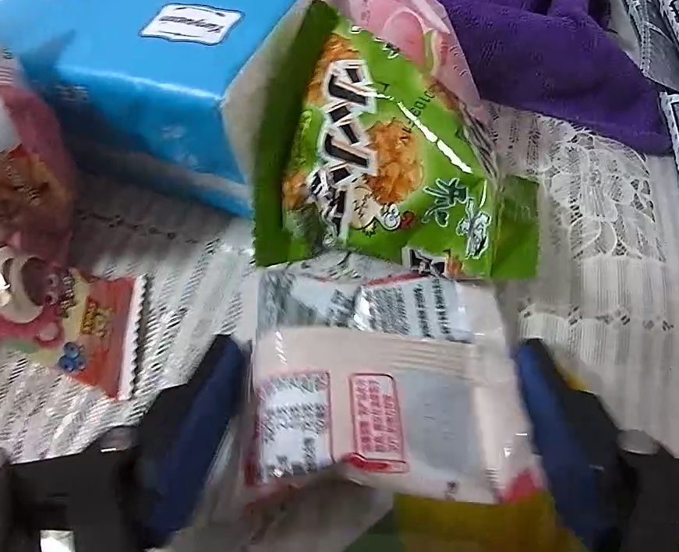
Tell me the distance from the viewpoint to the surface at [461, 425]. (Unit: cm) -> Its depth is about 9.4 centimetres.
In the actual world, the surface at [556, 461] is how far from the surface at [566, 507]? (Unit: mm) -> My estimate is 10 millimetres.
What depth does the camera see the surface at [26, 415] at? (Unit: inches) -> 4.6 inches from the camera.
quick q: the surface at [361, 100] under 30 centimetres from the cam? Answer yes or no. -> yes
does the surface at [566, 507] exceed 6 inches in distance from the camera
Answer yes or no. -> no
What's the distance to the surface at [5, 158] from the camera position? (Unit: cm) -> Close to 9.7 centimetres.
